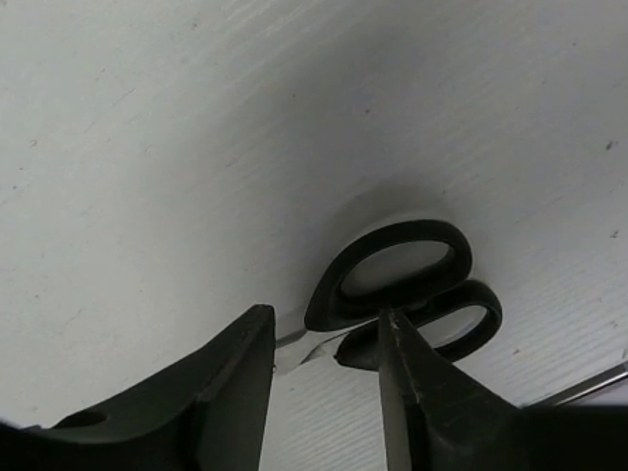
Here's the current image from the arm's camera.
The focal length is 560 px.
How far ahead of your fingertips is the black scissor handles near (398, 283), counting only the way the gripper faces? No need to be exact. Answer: 3 cm forward.
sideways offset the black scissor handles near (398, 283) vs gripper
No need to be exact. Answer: It's 2 cm to the right.
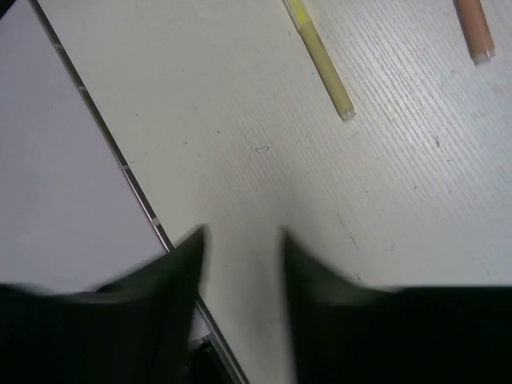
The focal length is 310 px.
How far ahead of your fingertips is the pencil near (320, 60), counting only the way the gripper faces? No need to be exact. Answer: 16 cm forward.
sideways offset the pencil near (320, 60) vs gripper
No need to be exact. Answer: It's 6 cm to the right.
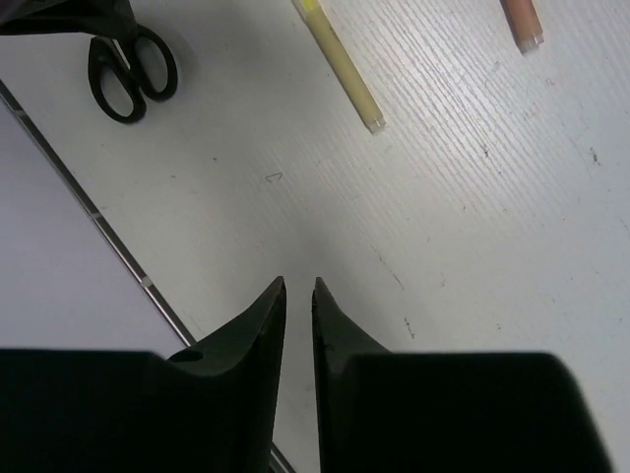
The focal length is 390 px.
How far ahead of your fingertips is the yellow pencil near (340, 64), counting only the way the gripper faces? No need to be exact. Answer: 15 cm forward.
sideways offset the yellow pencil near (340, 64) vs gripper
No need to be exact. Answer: It's 2 cm to the right.
